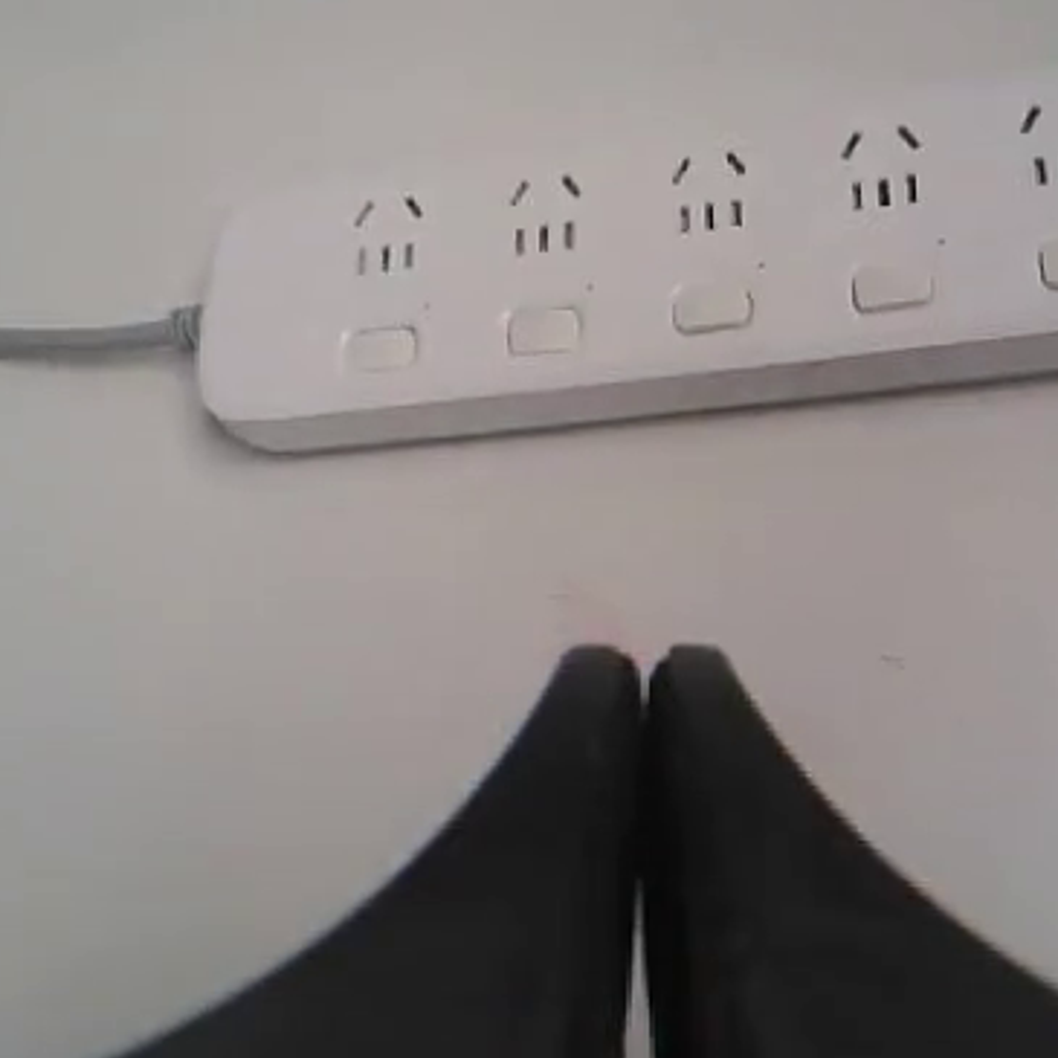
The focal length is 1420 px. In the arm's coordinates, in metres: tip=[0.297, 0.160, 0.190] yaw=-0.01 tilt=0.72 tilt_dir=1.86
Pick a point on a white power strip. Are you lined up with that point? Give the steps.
White power strip: pixel (714, 282)
Where the gripper would land if lowered vertically: (838, 878)
Error right in the image ~ -0.023 m
Error up in the image ~ 0.128 m
Image right, in the arm's axes = (cos(yaw), sin(yaw)) = (cos(-0.01), sin(-0.01)) = (1.000, -0.010)
Image up, in the arm's axes = (-sin(yaw), cos(yaw)) = (0.010, 1.000)
Move = error right * image right + error up * image up = -0.023 * (1.000, -0.010) + 0.128 * (0.010, 1.000) = (-0.022, 0.128) m
Target = tip + move = (0.297, 0.160) + (-0.022, 0.128) = (0.275, 0.288) m
Distance to move = sqrt((-0.022)**2 + 0.128**2) = 0.130 m
Lined up (within 0.02 m)? 0.130 >= 0.02, so no
